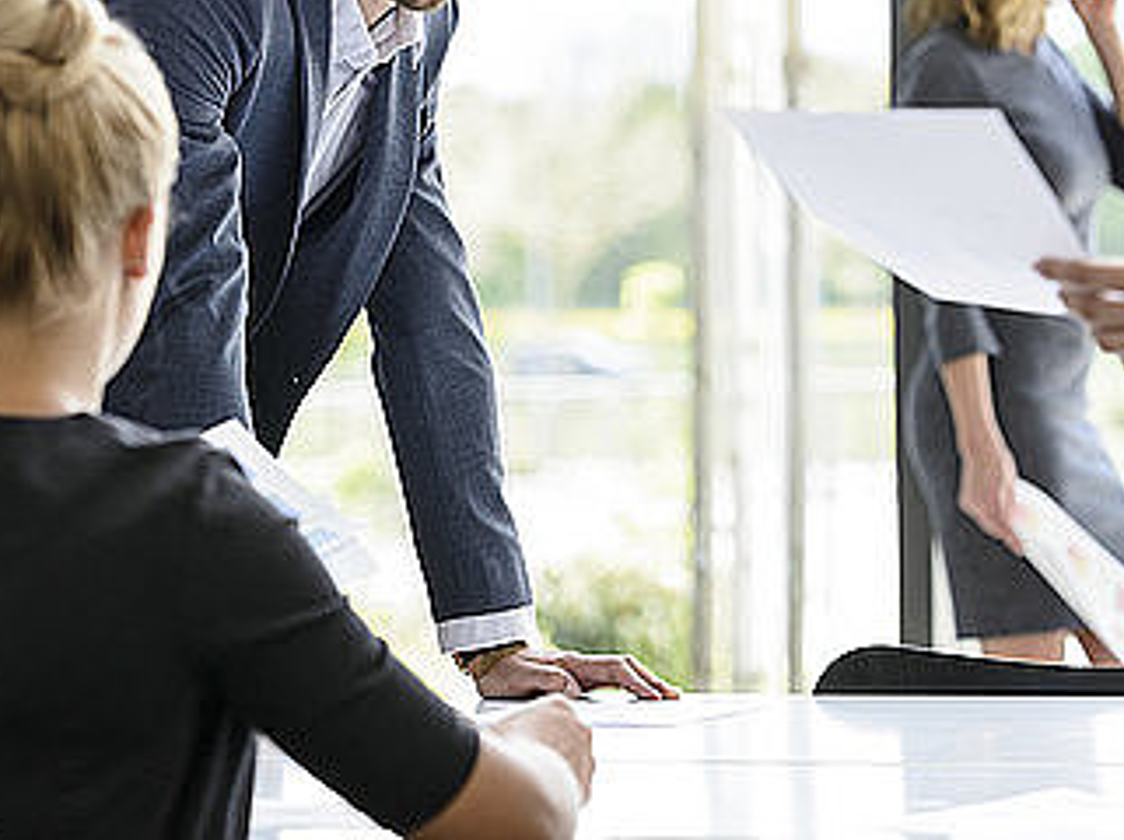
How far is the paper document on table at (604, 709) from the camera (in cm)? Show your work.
Edges: (477, 704), (755, 711)
Real size ~ 18.3 cm
Size in pixels = sqrt((755 - 477)**2 + (711 - 704)**2) = 278 px
Focal length ~ 6600 px
Distance = focal length * real size / size in pixels = 6600 * 18.3 / 278 = 434.5 cm
